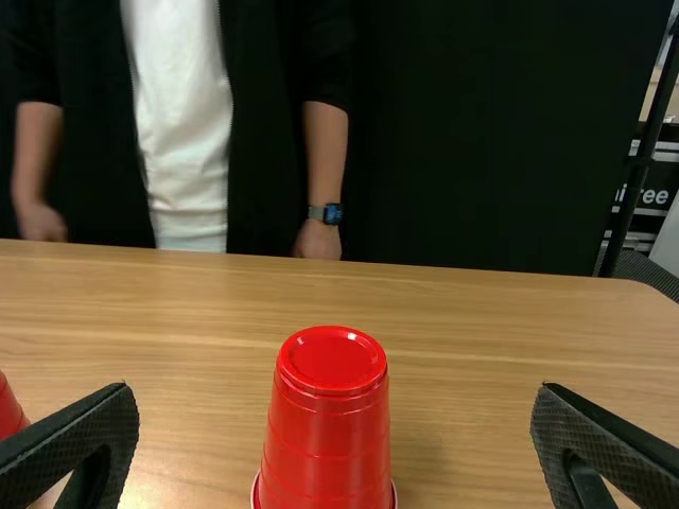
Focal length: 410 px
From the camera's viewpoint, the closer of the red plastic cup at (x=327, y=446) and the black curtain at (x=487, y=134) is the red plastic cup.
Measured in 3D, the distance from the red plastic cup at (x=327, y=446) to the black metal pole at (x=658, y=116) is 34.8 inches.
